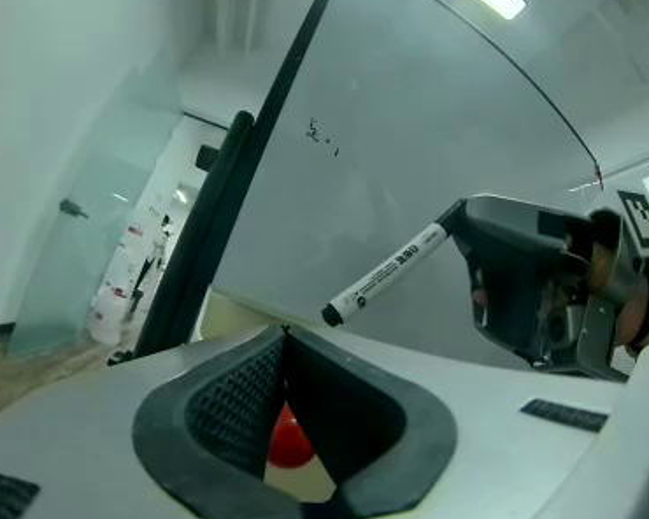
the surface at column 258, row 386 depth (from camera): 91 millimeters.
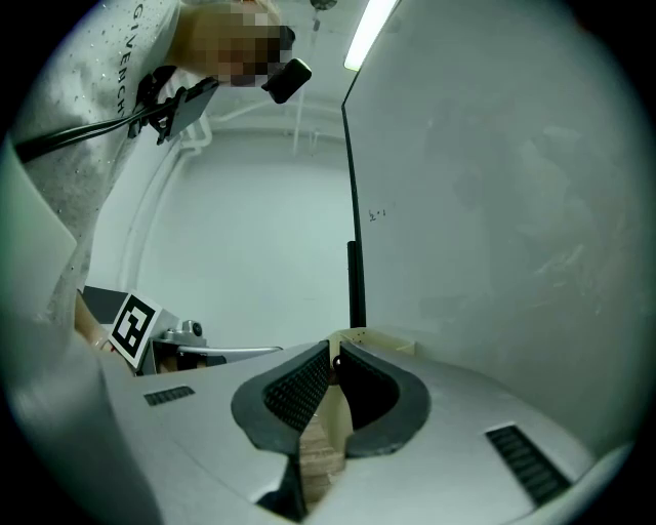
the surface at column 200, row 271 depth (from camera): 1352 millimeters.
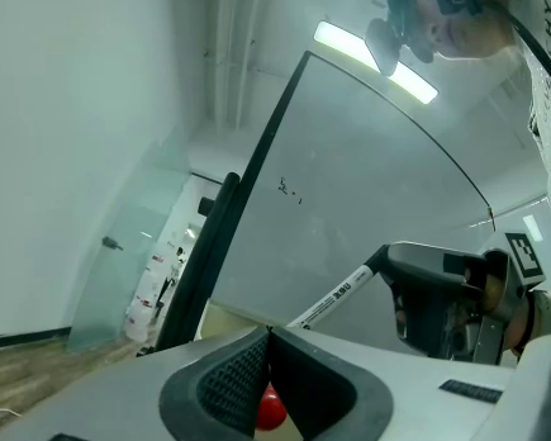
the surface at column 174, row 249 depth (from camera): 2460 millimeters.
